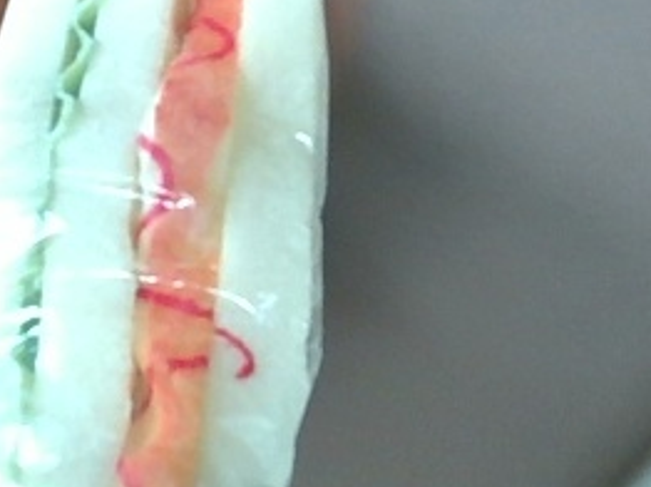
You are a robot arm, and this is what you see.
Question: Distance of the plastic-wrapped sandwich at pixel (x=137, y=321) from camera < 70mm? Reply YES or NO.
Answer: NO.

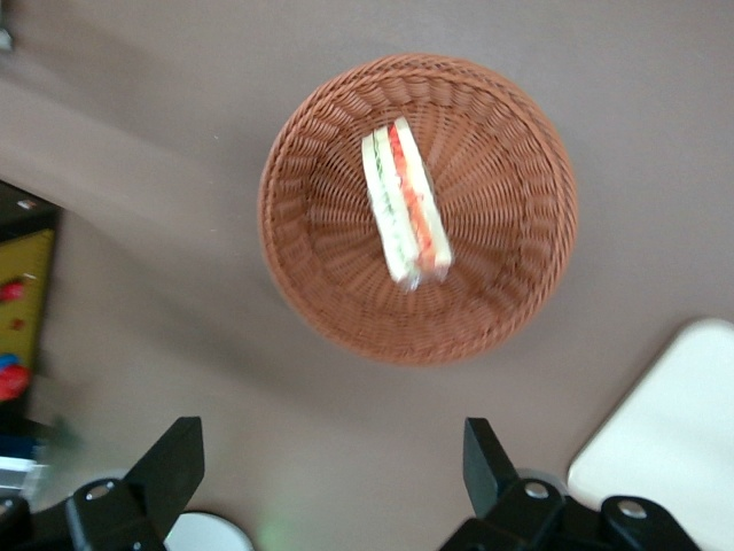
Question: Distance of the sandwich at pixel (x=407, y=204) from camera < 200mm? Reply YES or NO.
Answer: NO.

